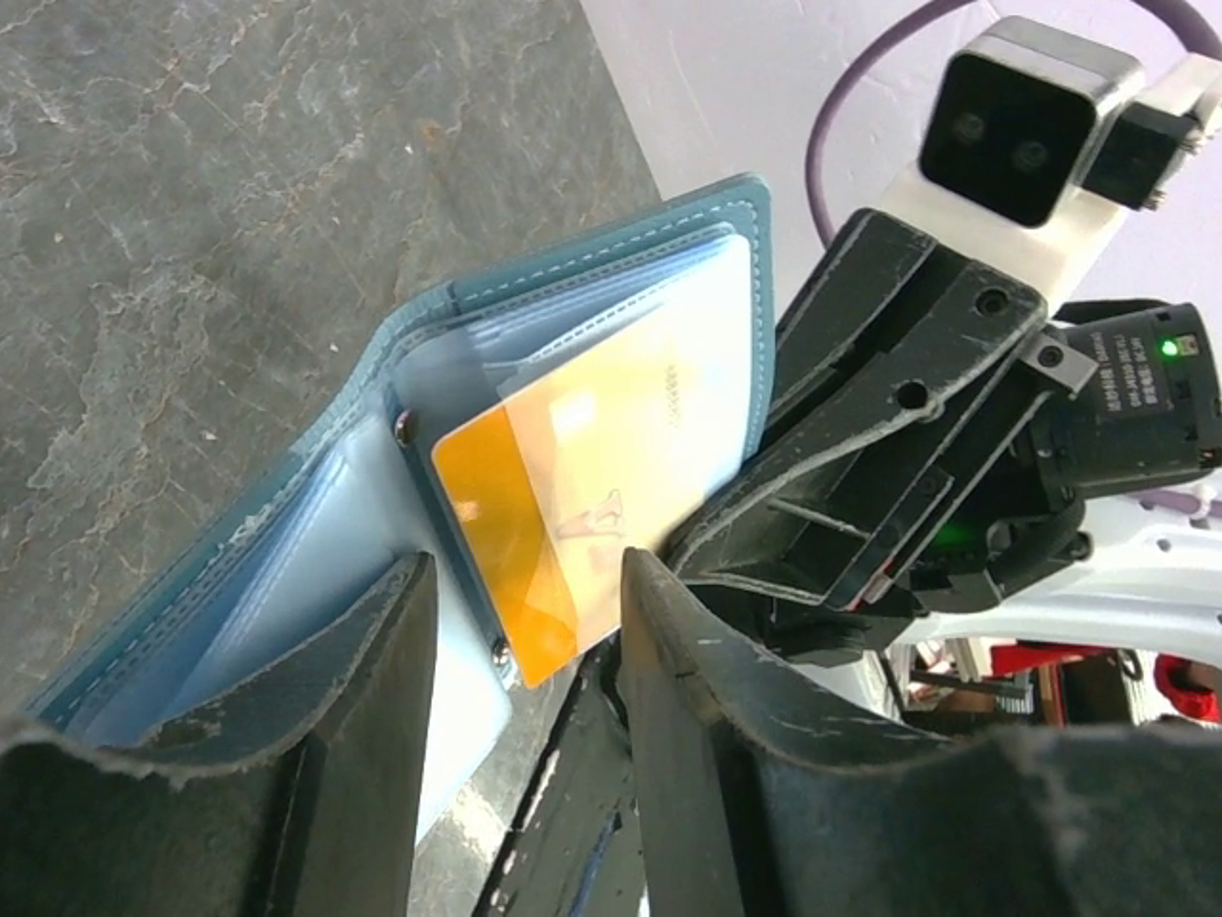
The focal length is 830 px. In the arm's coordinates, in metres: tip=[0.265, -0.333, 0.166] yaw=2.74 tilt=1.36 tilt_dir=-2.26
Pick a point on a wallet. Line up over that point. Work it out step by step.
Wallet: at (352, 507)
Going straight down, the gripper lands at: (514, 565)
Offset right in the image: about -0.035 m
Offset up in the image: about 0.004 m
Image right, in the arm's axes = (cos(yaw), sin(yaw)) = (cos(2.74), sin(2.74)) = (-0.920, 0.391)
Image up, in the arm's axes = (-sin(yaw), cos(yaw)) = (-0.391, -0.920)
Move = offset right * image right + offset up * image up = -0.035 * (-0.920, 0.391) + 0.004 * (-0.391, -0.920) = (0.031, -0.017) m
Target = tip + move = (0.265, -0.333) + (0.031, -0.017) = (0.296, -0.350) m
Length of the move = sqrt(0.031^2 + (-0.017)^2) = 0.035 m
Lined up before moving (within 0.02 m)? 0.035 >= 0.02, so no
